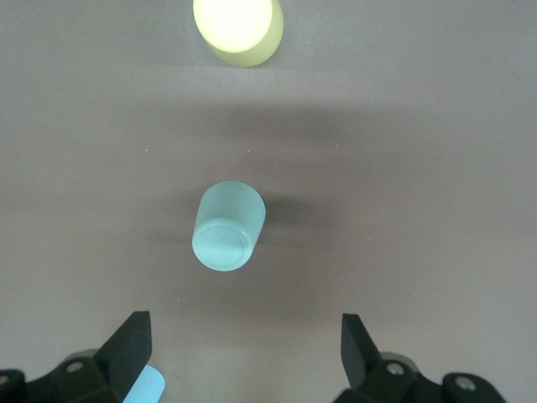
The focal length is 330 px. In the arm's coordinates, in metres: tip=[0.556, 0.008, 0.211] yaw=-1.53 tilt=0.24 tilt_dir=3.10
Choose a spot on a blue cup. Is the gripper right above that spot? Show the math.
Blue cup: at (232, 211)
Spot straight below the gripper: (262, 189)
Error right in the picture ≈ -0.027 m
Error up in the picture ≈ -0.002 m
Picture right, in the arm's axes = (cos(yaw), sin(yaw)) = (cos(-1.53), sin(-1.53)) = (0.041, -0.999)
Picture up, in the arm's axes = (-sin(yaw), cos(yaw)) = (0.999, 0.041)
Move = error right × picture right + error up × picture up = -0.027 × (0.041, -0.999) + (-0.002) × (0.999, 0.041) = (-0.003, 0.027) m
Goal = tip + move = (0.556, 0.008) + (-0.003, 0.027) = (0.553, 0.035) m
Length of the move = √((-0.003)² + 0.027²) = 0.027 m
Lined up (within 0.02 m)? 0.027 ≥ 0.02, so no
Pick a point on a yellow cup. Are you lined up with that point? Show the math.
Yellow cup: at (241, 29)
Spot straight below the gripper: (262, 189)
Error right in the picture ≈ -0.009 m
Error up in the picture ≈ 0.148 m
Picture right, in the arm's axes = (cos(yaw), sin(yaw)) = (cos(-1.53), sin(-1.53)) = (0.041, -0.999)
Picture up, in the arm's axes = (-sin(yaw), cos(yaw)) = (0.999, 0.041)
Move = error right × picture right + error up × picture up = -0.009 × (0.041, -0.999) + 0.148 × (0.999, 0.041) = (0.147, 0.015) m
Goal = tip + move = (0.556, 0.008) + (0.147, 0.015) = (0.703, 0.023) m
Length of the move = √(0.147² + 0.015²) = 0.148 m
Lined up (within 0.02 m)? 0.148 ≥ 0.02, so no
